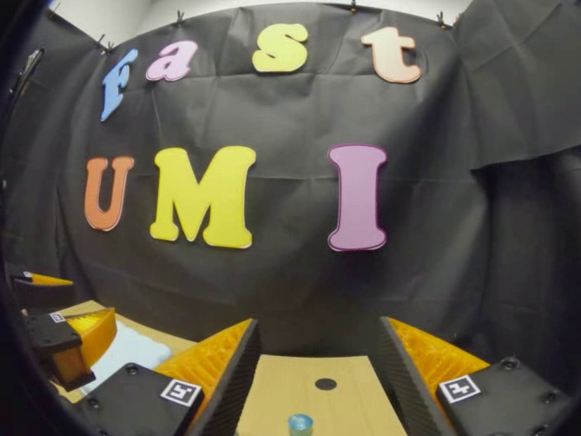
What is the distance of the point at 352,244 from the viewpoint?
0.704 m

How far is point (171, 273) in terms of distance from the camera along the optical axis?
77.1cm

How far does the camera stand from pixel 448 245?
706 mm

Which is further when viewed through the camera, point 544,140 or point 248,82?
point 248,82

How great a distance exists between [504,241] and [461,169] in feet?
0.963

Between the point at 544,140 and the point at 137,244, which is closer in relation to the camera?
the point at 544,140

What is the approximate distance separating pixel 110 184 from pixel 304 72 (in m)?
0.815

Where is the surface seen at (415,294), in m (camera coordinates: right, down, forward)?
(0.346, 0.254, 0.695)

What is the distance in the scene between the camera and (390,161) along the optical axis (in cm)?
72.7

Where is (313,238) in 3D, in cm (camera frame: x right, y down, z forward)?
(5.9, 6.1, 72.0)

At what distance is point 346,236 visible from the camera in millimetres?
707

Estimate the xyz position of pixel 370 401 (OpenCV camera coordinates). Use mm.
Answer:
(161, 476, 469)

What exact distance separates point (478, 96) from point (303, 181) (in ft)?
2.494

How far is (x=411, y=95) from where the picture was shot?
2.450 ft

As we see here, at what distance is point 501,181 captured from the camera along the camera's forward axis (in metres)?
0.678

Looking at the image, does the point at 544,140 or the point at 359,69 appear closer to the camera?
the point at 544,140

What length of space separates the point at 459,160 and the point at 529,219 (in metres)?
0.315

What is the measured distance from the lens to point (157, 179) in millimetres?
819

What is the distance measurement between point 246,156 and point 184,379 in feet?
2.438

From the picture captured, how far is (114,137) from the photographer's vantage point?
872 mm

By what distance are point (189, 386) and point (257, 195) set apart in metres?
0.698
